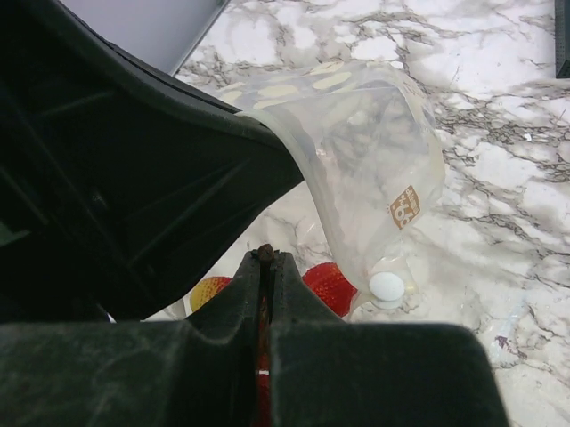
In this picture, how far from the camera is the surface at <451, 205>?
339 millimetres
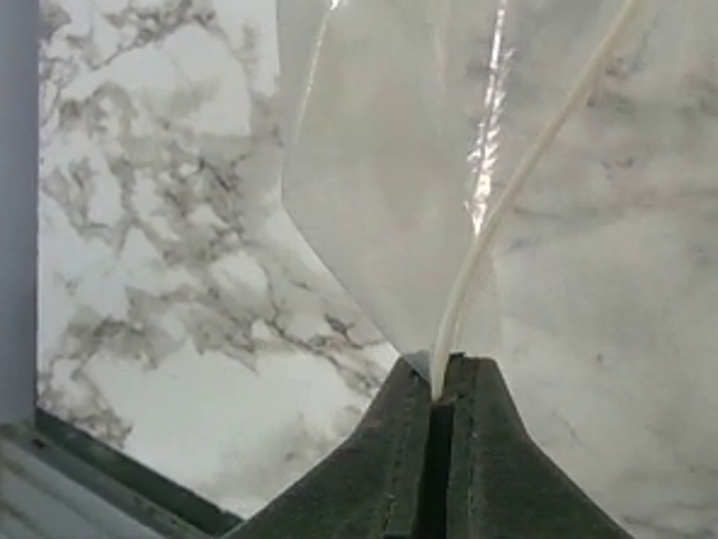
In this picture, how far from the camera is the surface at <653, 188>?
268 millimetres
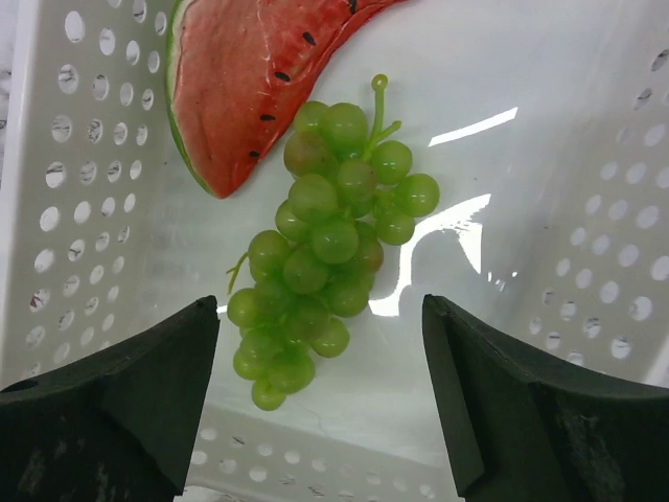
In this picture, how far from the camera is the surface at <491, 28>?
178 millimetres
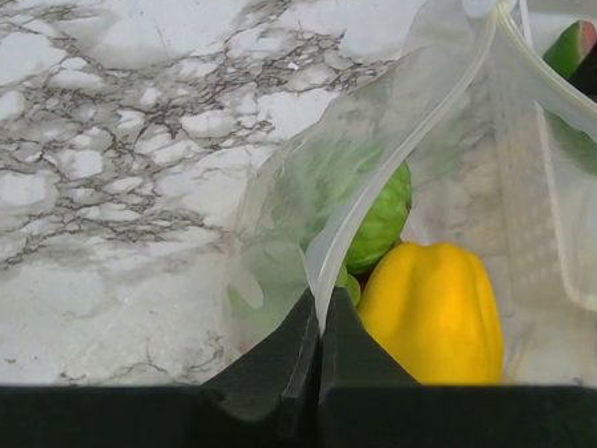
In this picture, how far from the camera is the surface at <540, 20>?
453 millimetres
